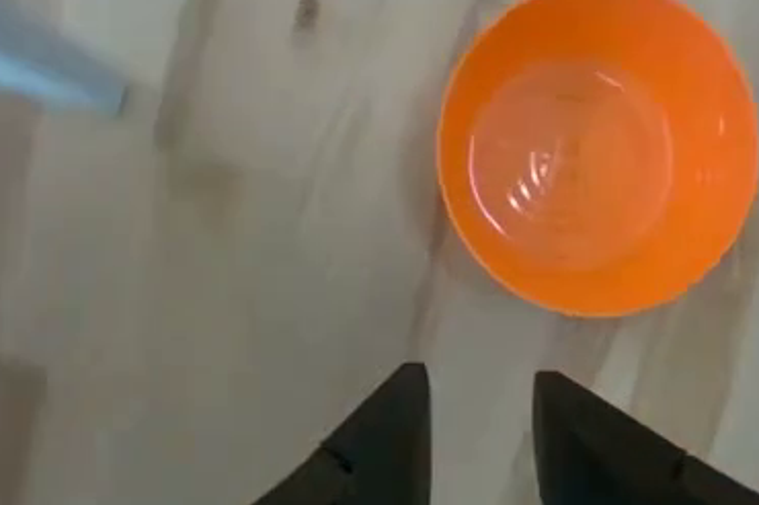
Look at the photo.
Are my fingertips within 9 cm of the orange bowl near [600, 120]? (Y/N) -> N
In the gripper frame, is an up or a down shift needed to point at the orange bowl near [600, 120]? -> up
